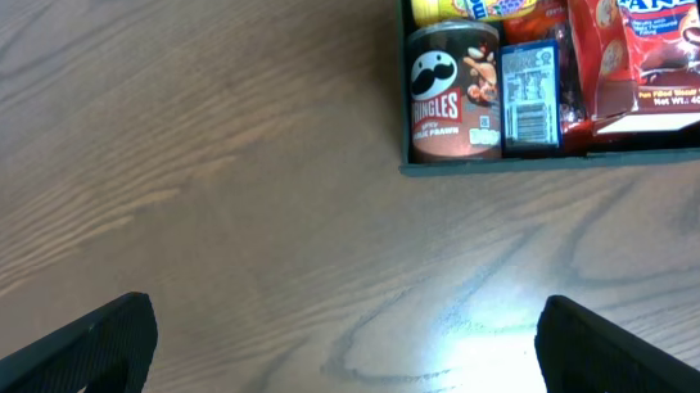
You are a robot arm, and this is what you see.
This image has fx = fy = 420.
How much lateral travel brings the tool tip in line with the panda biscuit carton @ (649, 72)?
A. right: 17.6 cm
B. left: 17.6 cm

A

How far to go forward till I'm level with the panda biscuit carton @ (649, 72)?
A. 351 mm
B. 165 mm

B

